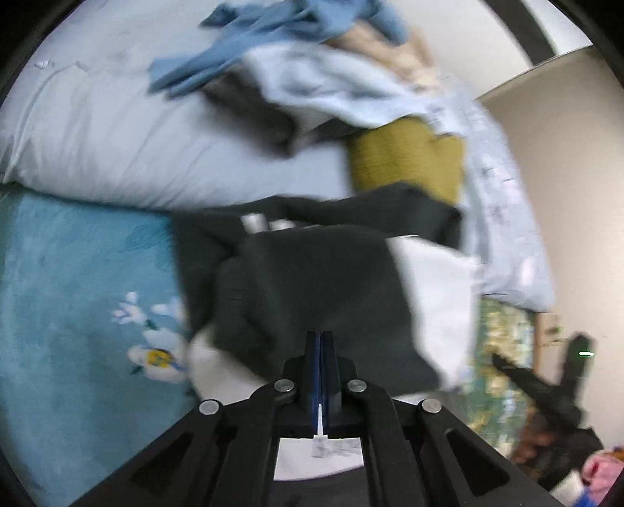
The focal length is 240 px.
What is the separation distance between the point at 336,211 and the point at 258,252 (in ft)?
0.275

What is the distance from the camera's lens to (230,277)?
0.154 meters

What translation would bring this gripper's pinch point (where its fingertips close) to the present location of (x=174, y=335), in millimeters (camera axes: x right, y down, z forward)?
(-104, 14, 22)

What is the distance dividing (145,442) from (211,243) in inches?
6.97

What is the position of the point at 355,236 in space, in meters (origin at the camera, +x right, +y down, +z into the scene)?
(0.028, -0.022, 0.158)

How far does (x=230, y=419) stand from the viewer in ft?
0.200

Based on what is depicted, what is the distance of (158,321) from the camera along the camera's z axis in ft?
0.485

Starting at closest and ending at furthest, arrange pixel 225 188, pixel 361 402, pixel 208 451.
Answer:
pixel 208 451 < pixel 361 402 < pixel 225 188

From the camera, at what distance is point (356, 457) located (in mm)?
210

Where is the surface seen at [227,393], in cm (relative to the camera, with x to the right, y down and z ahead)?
(-6.6, 9.4, 15.6)

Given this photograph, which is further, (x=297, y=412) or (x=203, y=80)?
(x=203, y=80)

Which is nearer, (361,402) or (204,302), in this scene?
(361,402)

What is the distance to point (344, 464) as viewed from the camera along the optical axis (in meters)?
0.201

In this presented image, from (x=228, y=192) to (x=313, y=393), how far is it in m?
0.180

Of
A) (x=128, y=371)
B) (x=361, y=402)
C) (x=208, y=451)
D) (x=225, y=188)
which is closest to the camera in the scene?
(x=208, y=451)

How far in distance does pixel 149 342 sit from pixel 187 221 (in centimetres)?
9.8

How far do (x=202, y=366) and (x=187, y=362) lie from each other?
12mm

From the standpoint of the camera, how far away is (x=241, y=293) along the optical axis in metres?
0.152

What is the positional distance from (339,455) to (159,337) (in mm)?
213

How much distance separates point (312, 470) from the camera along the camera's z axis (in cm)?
18.2

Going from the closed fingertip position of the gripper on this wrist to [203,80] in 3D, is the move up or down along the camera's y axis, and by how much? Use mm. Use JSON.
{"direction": "up", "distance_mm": 219}

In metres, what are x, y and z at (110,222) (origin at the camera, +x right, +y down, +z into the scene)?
(-0.176, -0.041, 0.148)

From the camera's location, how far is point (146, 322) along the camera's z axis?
14.3cm

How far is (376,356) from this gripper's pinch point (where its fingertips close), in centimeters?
5.8

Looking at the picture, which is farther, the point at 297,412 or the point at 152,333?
the point at 152,333

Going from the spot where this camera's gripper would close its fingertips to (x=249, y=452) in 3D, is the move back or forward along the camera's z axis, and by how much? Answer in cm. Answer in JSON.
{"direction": "back", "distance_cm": 8.5}

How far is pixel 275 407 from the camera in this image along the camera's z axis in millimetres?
65
